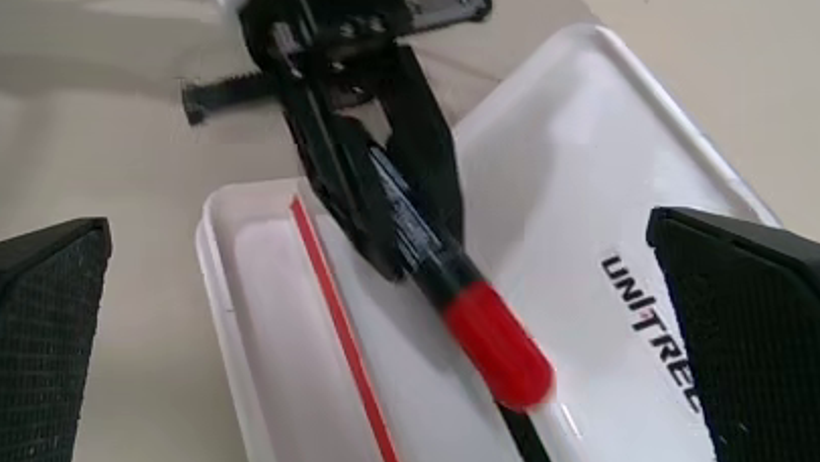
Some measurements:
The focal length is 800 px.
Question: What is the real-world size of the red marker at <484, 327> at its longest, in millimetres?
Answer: around 78 millimetres

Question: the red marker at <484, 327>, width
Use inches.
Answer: around 0.6 inches

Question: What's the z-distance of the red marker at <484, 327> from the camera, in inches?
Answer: around 8.6 inches

